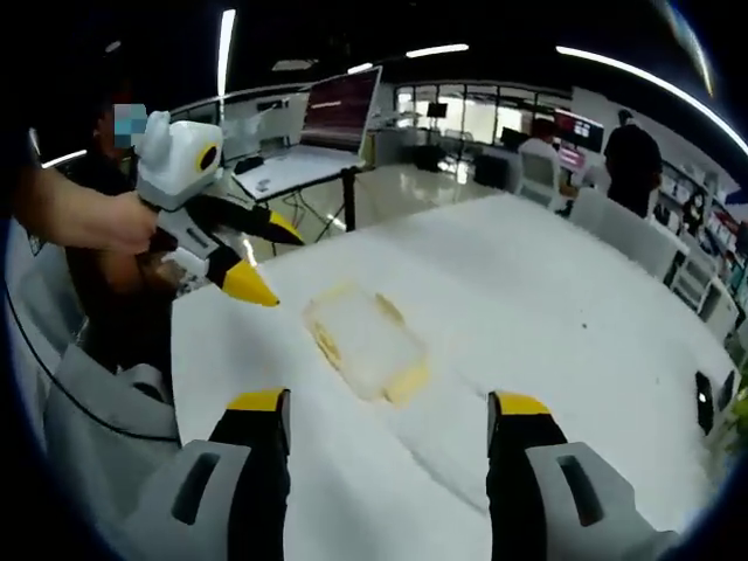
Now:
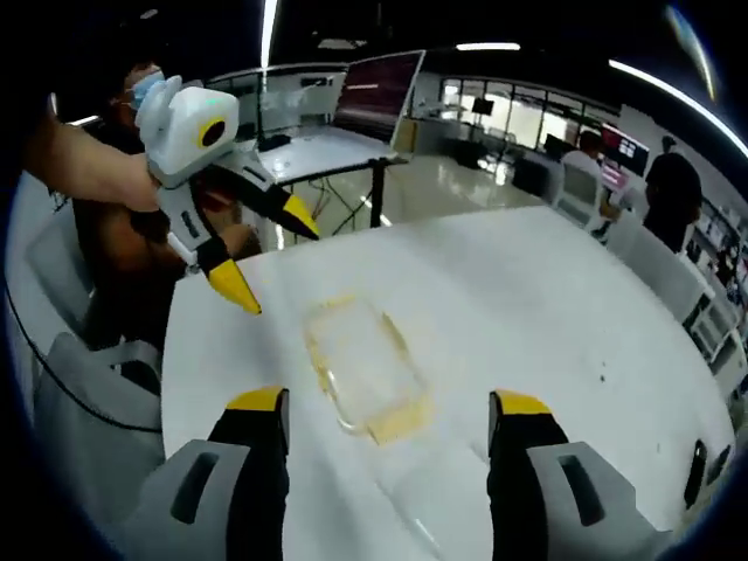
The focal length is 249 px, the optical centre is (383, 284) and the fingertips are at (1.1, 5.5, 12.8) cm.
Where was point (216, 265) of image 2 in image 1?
[230, 267]
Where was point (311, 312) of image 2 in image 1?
[310, 304]
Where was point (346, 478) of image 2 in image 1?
[365, 441]
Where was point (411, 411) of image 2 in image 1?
[417, 372]
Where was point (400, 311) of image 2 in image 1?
[392, 292]
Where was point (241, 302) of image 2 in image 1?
[256, 296]
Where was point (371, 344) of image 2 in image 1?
[370, 321]
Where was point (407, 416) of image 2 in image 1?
[413, 376]
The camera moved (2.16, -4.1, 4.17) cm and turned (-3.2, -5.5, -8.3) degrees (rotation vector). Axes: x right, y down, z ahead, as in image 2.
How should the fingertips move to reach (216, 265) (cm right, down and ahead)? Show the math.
Same point in image 1: (230, 267)
Lens distortion: too large to triangulate
Depth by eye ≈ 15.2 cm
Right of the camera ≈ -12.3 cm
Down from the camera ≈ -1.3 cm
Offset = (right, down, depth) - fingertips = (-12.3, -1.3, 15.2) - (1.1, 5.5, 12.8) = (-13.4, -6.8, 2.4) cm
Would closing now pinch that exact spot? no
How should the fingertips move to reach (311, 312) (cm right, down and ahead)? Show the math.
Same point in image 1: (310, 304)
Lens distortion: small
Without the rotation = (310, 304) rotated by (3.2, 5.5, 8.3) degrees = (334, 281)
Disparity in y = 281 - 312 = -31 px
Pixels from centre = 281 - 284 = -3 px
Depth = (focal length · move down - pixels from centre · move ahead) / disparity = (249 · (-4.1) - (-3) · 4.17) / (-31) = (-1020.9 - (-12.51)) / (-31) = -1008.39 / (-31) = 32.5 cm
Right of the camera ≈ -9.8 cm
Down from the camera ≈ 3.9 cm
Offset = (right, down, depth) - fingertips = (-9.8, 3.9, 32.5) - (1.1, 5.5, 12.8) = (-10.9, -1.6, 19.7) cm
Would closing now pinch that exact spot? no
